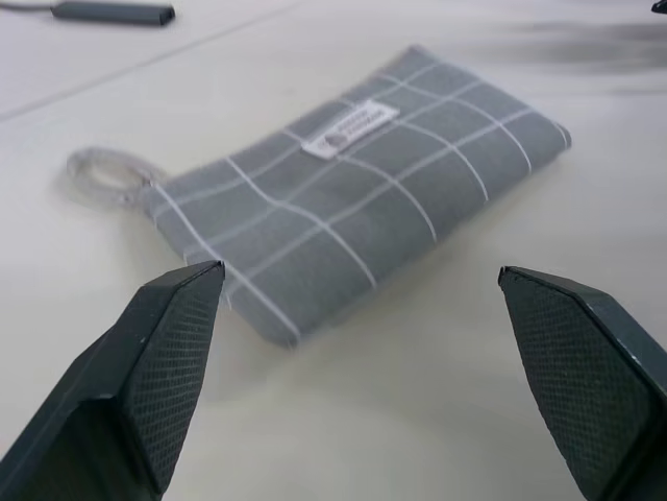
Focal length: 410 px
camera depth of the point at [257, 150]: 0.241 m
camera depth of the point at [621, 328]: 0.066 m
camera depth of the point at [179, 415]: 0.073 m
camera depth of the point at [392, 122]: 0.234 m
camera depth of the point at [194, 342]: 0.082 m
